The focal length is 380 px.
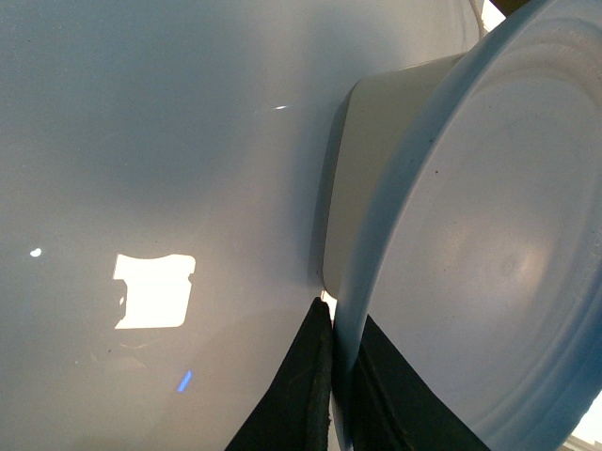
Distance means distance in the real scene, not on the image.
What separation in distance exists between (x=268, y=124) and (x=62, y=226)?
19.2 centimetres

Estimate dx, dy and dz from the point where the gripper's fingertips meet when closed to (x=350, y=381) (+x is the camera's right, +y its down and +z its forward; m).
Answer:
(0.002, 0.011, -0.021)

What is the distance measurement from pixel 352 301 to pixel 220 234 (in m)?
0.270

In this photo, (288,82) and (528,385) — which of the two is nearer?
(528,385)

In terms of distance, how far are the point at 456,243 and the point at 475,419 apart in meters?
0.097

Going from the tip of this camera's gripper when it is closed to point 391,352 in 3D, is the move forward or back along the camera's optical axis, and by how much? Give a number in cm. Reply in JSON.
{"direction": "back", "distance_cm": 2.3}

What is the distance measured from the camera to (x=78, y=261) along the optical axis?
0.276 m

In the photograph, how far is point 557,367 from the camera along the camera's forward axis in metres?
0.196

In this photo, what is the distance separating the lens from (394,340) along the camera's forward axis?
0.129m

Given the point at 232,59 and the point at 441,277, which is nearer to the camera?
the point at 441,277

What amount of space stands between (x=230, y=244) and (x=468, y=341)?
0.770ft

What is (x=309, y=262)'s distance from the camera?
1.311 ft

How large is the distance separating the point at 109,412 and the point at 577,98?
0.361m

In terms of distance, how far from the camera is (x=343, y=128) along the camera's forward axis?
378mm

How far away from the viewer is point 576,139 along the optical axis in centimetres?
15.2

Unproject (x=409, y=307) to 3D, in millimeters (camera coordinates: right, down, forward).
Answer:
(37, 26, 128)

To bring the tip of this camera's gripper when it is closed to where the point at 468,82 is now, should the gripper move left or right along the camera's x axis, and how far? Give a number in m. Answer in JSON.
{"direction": "right", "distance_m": 0.026}

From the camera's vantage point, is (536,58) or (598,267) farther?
(598,267)

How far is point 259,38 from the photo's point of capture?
34.1cm

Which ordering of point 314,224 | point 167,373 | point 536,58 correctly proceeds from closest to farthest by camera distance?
point 536,58
point 167,373
point 314,224

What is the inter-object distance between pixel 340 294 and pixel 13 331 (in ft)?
0.900

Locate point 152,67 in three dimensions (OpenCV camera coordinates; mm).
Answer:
(-117, -130, 296)

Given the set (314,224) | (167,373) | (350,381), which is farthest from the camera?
(314,224)

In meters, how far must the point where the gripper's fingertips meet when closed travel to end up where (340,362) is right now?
0.020

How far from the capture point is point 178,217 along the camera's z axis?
12.42 inches

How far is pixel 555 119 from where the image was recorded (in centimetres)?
14.1

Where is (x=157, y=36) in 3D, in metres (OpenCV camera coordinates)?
(-0.113, -0.155, 0.296)
